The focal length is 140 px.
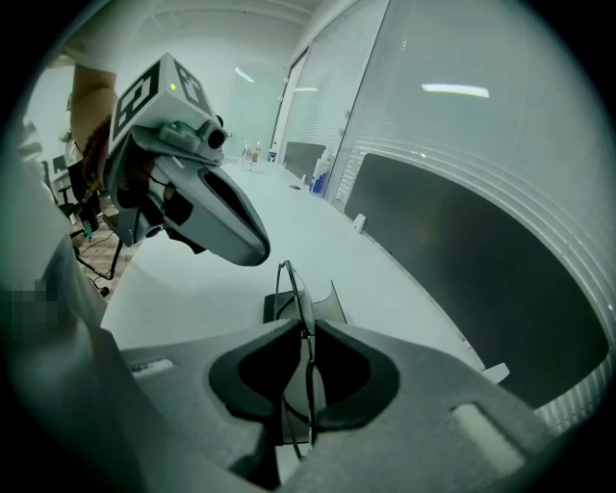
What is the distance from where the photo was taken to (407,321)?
223 millimetres

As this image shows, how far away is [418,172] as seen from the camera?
294 millimetres

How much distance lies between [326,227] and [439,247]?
0.30 metres

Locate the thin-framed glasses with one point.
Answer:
[295, 291]

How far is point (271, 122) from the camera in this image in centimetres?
177.6

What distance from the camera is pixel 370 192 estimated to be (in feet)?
1.43

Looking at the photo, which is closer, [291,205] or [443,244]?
[443,244]

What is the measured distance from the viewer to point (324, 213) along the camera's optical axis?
0.53 metres

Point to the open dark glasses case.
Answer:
(335, 306)

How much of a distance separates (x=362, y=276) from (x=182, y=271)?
13.43 inches

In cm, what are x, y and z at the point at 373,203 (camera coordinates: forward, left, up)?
(42.6, -20.2, 13.9)

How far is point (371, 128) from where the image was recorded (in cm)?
41.8

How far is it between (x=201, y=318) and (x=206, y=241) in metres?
0.14

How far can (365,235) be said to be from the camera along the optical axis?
0.46 m

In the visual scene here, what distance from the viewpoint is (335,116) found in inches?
22.69

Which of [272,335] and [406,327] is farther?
[406,327]

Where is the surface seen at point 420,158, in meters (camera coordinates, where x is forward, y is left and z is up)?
(0.292, -0.291, 0.236)

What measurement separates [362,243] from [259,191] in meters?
0.46

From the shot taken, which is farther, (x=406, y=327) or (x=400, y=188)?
(x=400, y=188)
